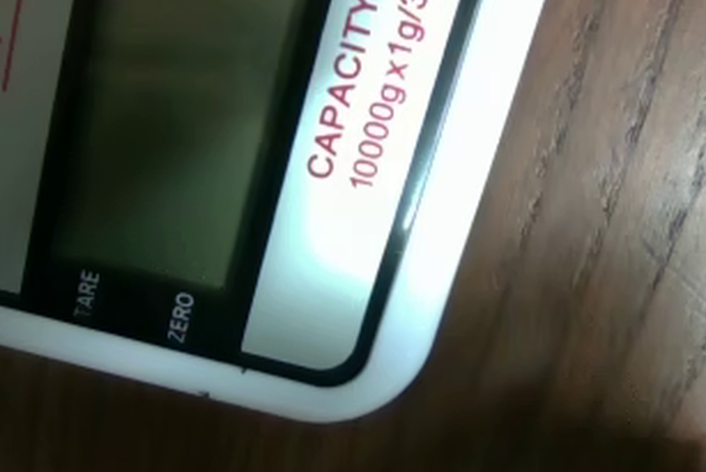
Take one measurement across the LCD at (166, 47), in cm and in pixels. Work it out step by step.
True span: about 2.0 cm
Edges: (93, 34), (287, 70)
Apparent span = sqrt((287 - 93)^2 + (70 - 34)^2) = 197 px
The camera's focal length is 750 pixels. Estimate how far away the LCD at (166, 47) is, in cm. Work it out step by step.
Distance = focal length * true span / apparent span = 750 * 2.0 / 197 = 7.6 cm
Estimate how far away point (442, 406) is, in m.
0.10
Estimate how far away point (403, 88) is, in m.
0.08
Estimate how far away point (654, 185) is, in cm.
9.3
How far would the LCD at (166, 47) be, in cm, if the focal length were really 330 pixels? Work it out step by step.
Distance = focal length * true span / apparent span = 330 * 2.0 / 197 = 3.4 cm
